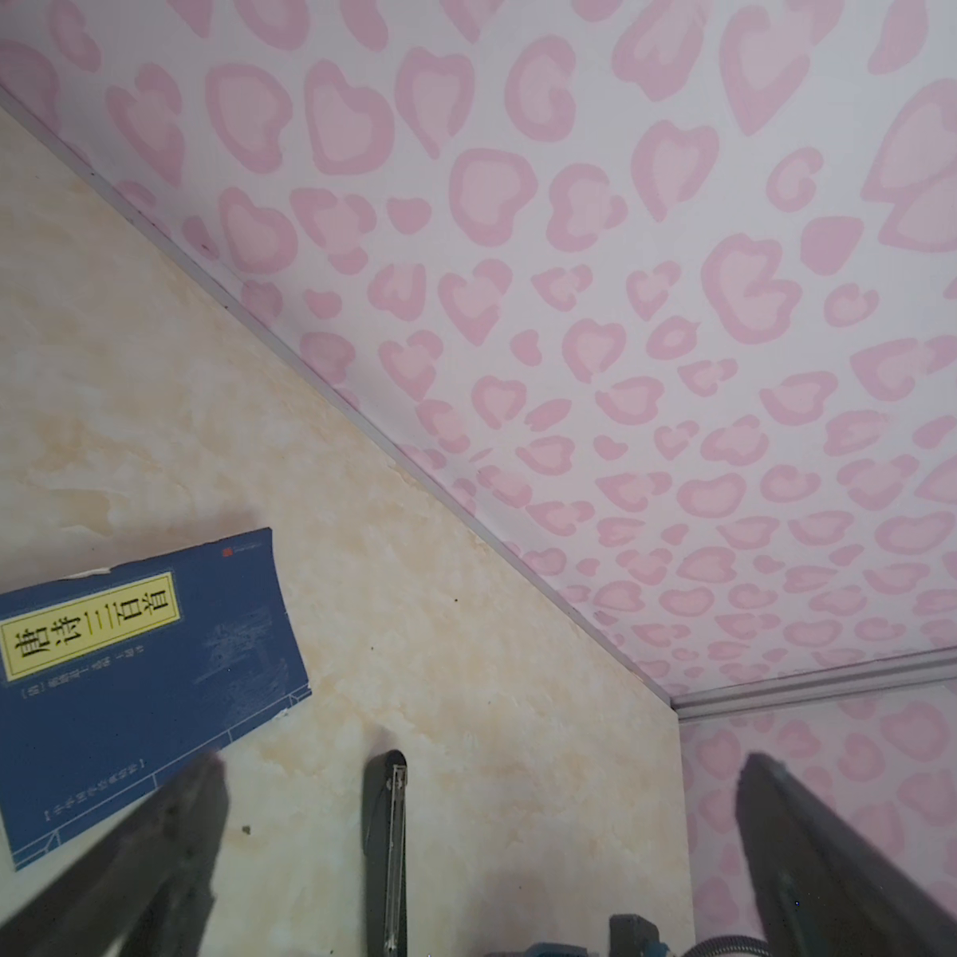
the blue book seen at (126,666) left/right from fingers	left by 21.1 centimeters
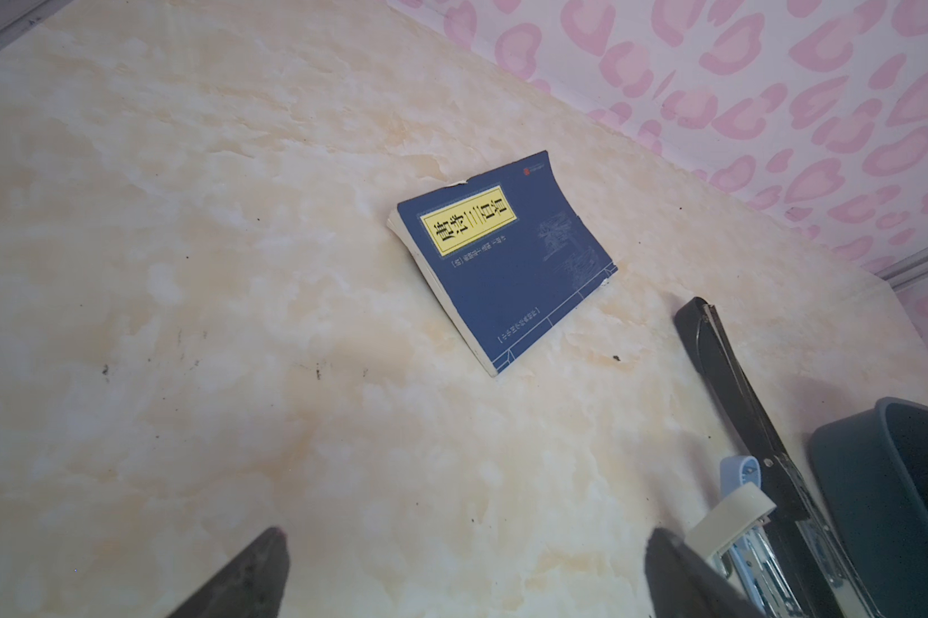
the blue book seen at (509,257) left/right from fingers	right by 4.0 centimeters
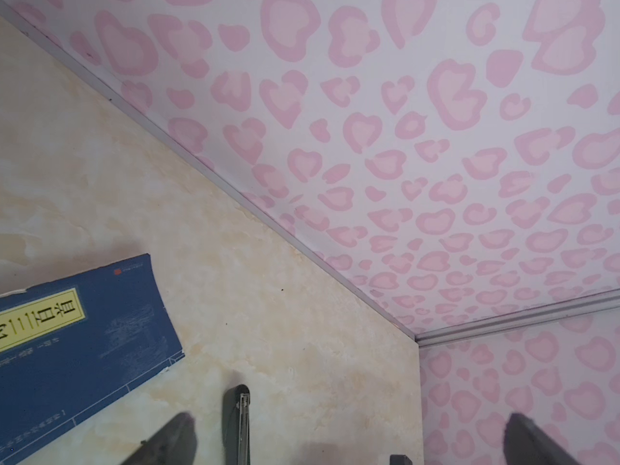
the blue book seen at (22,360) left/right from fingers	left by 28.2 centimeters
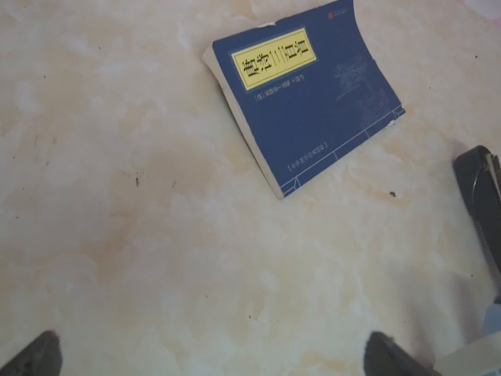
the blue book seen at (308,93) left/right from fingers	right by 9.3 centimeters
